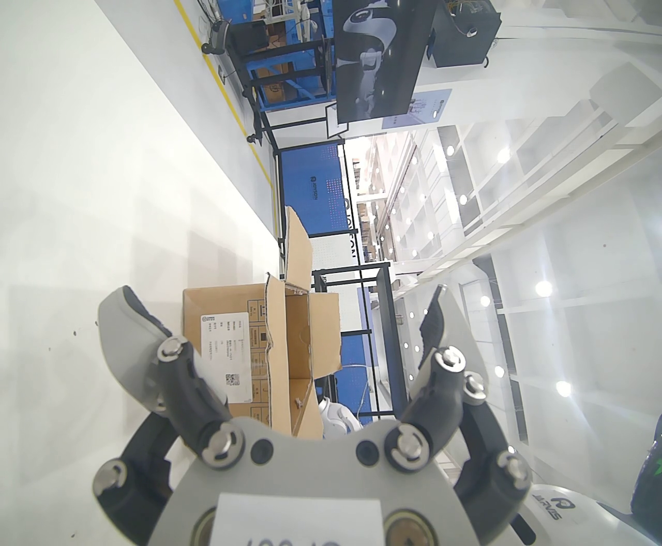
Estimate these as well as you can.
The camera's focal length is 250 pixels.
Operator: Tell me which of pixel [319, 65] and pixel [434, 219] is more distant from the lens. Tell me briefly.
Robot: Pixel [434, 219] is deeper.
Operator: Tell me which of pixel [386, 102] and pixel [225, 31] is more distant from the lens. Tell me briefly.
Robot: Pixel [386, 102] is deeper.
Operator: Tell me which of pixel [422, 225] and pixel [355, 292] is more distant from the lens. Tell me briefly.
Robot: Pixel [422, 225] is deeper.
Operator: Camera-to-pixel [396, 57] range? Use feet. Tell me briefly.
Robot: The camera is 7 ft from pixel [396, 57].
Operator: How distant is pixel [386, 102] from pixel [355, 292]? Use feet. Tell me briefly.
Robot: They're about 7 ft apart.
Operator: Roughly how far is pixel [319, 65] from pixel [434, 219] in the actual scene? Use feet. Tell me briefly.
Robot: Roughly 13 ft.
